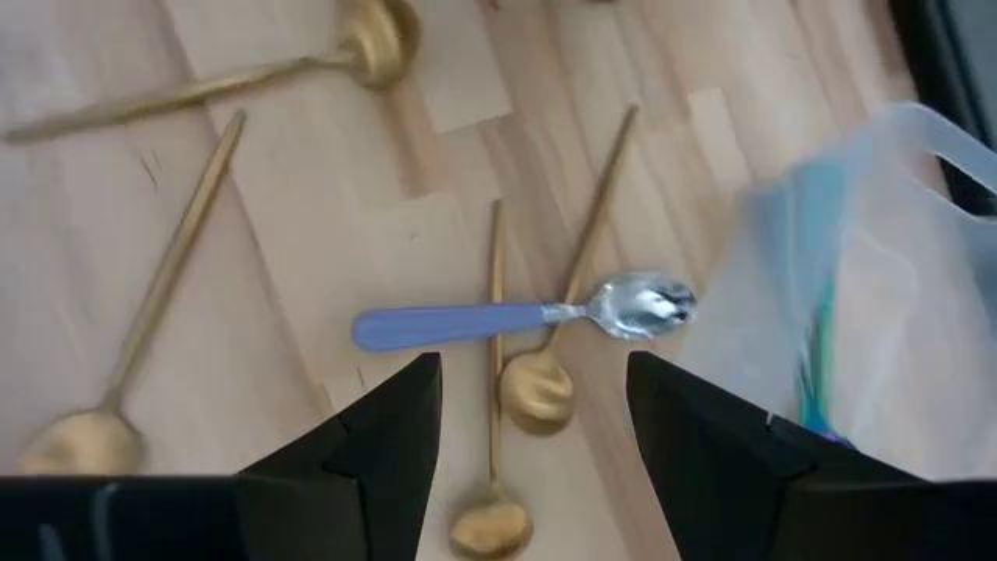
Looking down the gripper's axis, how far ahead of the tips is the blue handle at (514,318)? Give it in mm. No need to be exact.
118 mm

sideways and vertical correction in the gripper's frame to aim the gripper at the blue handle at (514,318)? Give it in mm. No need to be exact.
left 2 mm, then down 43 mm

